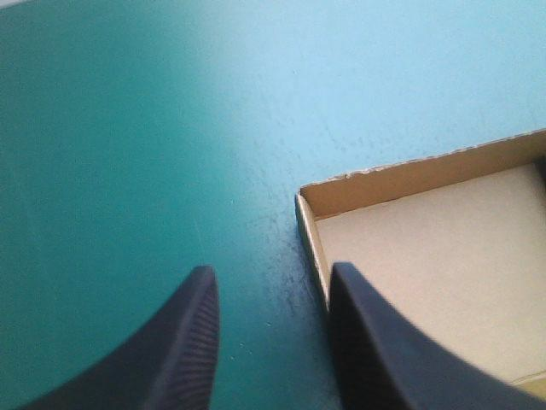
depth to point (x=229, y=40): 44.6 cm.
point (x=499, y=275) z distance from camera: 36.1 cm.
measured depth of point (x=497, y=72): 40.5 cm.
